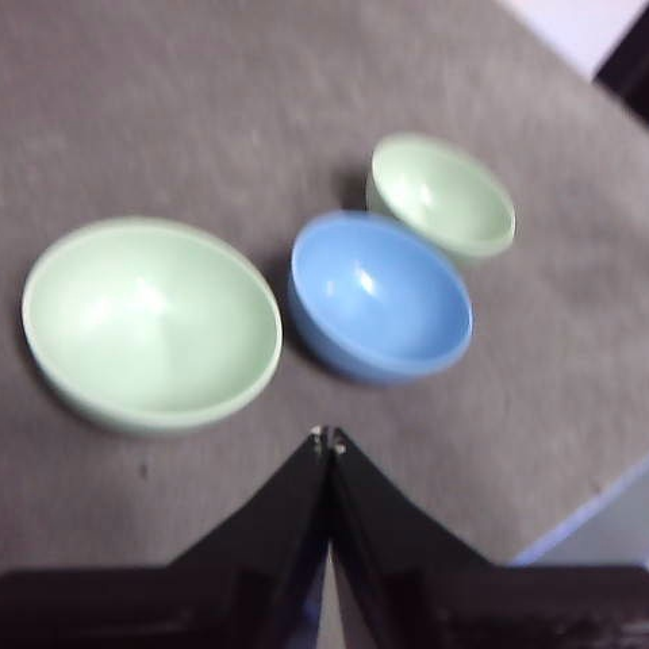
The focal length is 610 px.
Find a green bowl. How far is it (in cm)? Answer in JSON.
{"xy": [152, 321], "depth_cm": 38.5}
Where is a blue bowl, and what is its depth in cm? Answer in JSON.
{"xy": [380, 294], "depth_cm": 47.7}
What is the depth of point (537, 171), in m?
0.725
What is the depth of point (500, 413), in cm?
46.7
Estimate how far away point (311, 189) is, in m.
0.542
